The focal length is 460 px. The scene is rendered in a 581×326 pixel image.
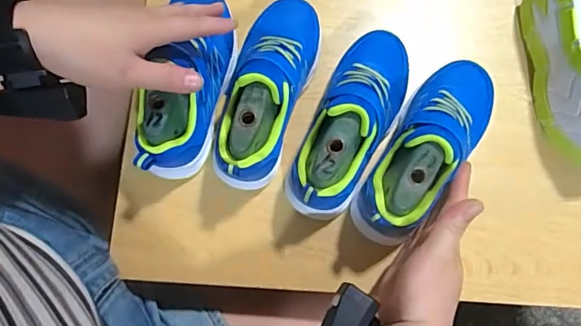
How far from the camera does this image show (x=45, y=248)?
359mm

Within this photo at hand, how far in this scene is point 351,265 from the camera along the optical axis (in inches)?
18.02

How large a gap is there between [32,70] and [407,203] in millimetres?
312

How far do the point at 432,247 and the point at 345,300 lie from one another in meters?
0.080

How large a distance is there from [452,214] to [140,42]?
0.916 ft

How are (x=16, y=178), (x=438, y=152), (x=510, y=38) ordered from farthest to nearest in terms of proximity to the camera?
1. (x=510, y=38)
2. (x=16, y=178)
3. (x=438, y=152)

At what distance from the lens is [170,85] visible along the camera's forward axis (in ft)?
1.225

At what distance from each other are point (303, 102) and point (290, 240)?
0.151 meters

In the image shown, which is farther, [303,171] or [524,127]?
[524,127]

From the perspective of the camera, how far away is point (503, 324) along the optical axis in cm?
121.0

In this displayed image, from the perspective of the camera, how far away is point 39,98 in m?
0.356

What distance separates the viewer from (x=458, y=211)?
362 millimetres

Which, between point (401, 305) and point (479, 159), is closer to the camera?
point (401, 305)

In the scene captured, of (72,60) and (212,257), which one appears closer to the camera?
(72,60)

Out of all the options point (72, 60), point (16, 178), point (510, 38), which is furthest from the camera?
point (510, 38)

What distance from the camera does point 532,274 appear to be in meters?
0.458

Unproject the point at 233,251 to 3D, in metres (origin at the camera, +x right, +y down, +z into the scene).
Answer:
(-0.057, 0.088, 0.457)

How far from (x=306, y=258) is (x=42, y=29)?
0.301m

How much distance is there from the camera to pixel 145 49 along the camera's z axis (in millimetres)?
361

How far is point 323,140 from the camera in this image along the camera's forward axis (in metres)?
0.396

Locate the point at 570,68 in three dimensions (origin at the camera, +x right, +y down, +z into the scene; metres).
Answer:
(0.275, -0.093, 0.448)

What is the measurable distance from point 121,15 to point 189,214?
204 mm

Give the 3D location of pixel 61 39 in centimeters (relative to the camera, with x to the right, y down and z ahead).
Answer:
(-16.4, -8.8, 32.7)
